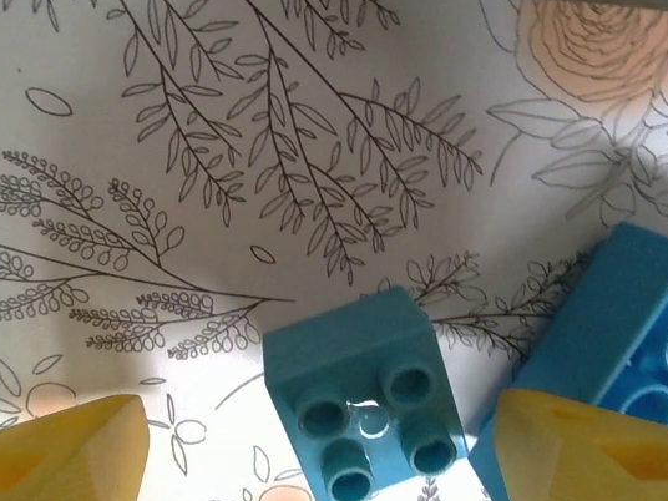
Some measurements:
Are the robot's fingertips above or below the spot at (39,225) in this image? below
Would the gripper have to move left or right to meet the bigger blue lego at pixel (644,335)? right
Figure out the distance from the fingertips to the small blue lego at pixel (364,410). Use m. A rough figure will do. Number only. 0.01
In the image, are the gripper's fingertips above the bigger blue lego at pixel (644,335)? no
